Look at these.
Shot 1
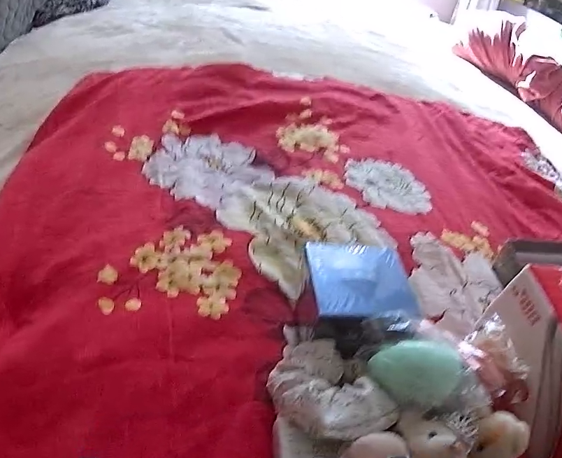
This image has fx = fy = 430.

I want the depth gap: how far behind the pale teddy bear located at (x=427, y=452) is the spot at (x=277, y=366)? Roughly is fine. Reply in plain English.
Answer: 3 inches more distance.
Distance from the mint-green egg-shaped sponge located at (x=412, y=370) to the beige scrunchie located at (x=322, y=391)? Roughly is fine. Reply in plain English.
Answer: That's roughly 2 inches.
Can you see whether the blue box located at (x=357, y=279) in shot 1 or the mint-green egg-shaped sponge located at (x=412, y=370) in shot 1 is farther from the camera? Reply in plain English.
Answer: The blue box is further.
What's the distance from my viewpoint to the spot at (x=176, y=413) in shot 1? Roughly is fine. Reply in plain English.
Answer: 10 inches.
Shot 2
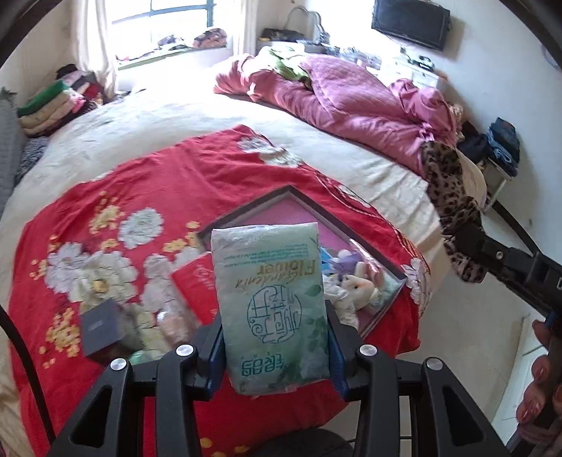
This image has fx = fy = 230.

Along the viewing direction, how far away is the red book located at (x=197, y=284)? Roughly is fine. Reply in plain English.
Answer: That's 10 inches.
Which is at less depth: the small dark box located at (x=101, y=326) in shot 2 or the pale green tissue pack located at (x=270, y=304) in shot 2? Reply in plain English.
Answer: Closer: the pale green tissue pack
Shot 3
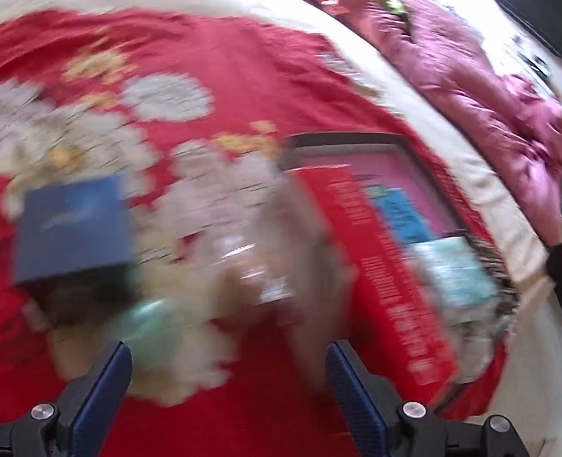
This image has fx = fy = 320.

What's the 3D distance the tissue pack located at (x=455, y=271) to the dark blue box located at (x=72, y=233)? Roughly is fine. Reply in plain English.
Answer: 11 inches or so.
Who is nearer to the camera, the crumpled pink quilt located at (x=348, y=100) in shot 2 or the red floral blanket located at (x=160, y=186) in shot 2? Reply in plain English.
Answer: Pretty sure it's the red floral blanket.
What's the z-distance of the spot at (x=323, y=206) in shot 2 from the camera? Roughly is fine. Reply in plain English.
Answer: 18 inches from the camera.
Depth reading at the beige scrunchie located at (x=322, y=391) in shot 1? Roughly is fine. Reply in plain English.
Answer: I'd say 9 inches.
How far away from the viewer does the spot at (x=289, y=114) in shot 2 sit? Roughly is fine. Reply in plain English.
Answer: Maybe 34 inches.
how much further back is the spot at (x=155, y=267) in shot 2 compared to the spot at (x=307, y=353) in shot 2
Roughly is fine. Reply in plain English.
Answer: Just about 10 inches.
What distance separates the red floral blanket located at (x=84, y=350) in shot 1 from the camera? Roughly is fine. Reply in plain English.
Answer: Roughly 11 inches from the viewpoint.
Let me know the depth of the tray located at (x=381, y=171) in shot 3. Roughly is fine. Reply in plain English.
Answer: About 16 inches from the camera.
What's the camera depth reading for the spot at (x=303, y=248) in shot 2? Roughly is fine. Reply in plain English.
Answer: About 4 inches.
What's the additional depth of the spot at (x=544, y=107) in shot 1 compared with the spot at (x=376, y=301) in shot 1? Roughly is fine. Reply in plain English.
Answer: Estimated 27 inches.
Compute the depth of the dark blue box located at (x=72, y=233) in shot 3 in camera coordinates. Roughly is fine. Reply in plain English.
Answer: 6 inches from the camera.
